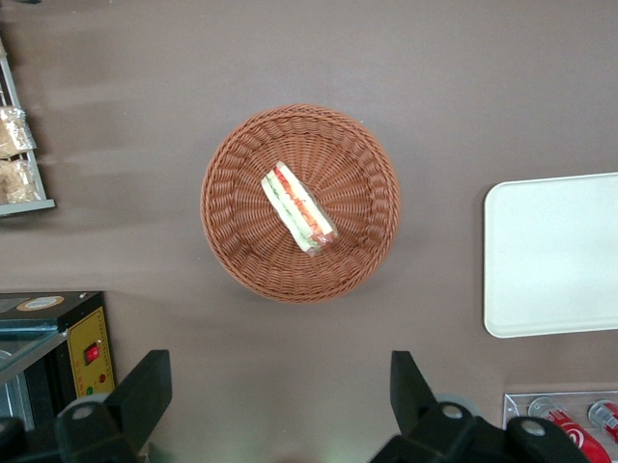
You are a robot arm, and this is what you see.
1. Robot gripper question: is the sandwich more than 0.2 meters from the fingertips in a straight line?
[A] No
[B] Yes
B
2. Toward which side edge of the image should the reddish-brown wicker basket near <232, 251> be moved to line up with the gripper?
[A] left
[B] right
B
